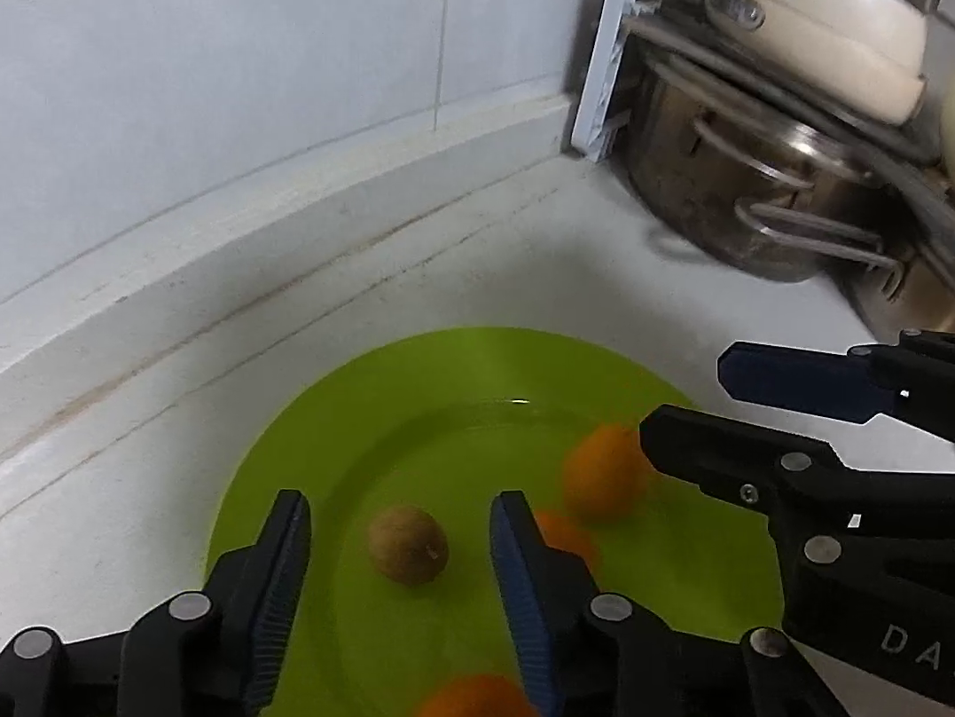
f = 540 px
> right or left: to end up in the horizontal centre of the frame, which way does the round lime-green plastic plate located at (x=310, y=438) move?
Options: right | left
right
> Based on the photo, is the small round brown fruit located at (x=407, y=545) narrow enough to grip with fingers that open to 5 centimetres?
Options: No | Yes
Yes
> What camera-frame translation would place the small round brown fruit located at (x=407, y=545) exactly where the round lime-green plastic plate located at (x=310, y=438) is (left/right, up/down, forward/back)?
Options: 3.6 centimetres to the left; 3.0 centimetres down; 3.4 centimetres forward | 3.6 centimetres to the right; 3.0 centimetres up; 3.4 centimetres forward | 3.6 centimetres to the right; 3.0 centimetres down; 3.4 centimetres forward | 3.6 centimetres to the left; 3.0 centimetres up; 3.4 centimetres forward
3.6 centimetres to the left; 3.0 centimetres up; 3.4 centimetres forward
